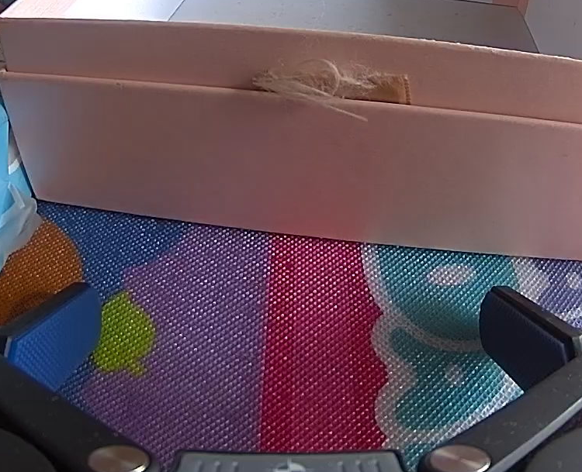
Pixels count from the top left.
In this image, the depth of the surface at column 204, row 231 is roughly 7.0 inches.
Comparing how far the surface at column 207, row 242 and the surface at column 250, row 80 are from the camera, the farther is the surface at column 207, row 242.
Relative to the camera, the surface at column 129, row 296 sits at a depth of 6.3 inches.
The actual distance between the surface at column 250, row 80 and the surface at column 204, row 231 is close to 2.2 inches.
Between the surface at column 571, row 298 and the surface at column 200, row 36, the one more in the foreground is the surface at column 200, row 36.
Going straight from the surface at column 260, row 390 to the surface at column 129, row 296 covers 1.9 inches.
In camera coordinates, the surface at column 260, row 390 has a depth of 5.5 inches.
